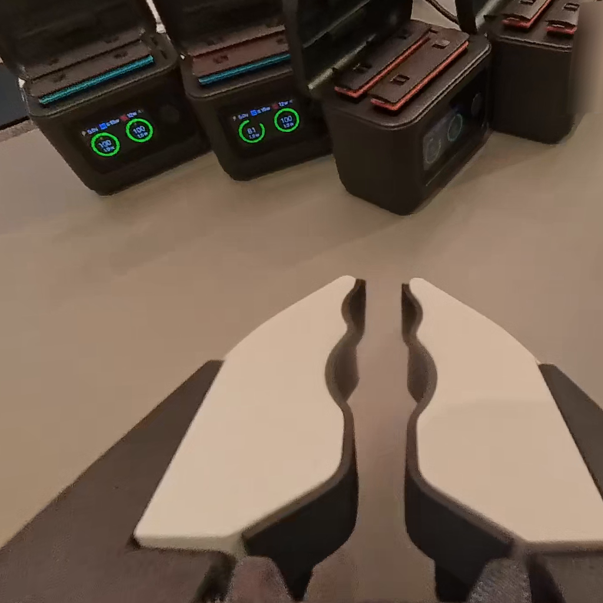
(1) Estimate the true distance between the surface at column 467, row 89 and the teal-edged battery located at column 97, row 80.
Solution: About 17.4 cm
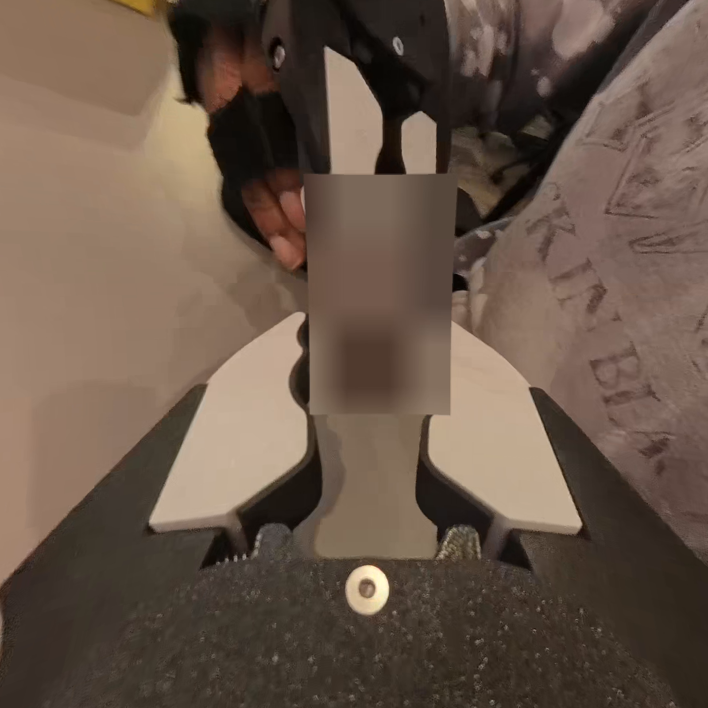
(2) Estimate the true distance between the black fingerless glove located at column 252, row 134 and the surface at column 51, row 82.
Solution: About 23.2 cm
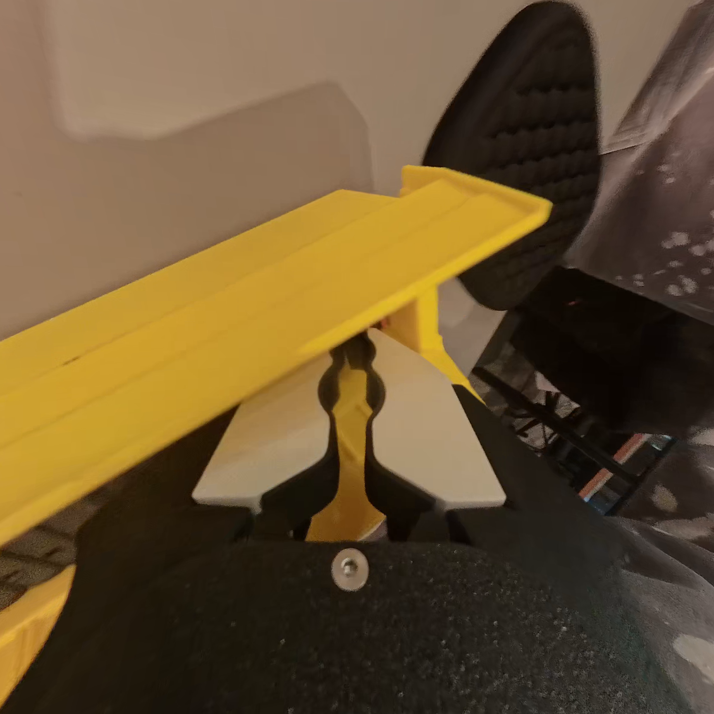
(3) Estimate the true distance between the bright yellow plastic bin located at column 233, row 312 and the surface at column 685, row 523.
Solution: About 33.1 cm
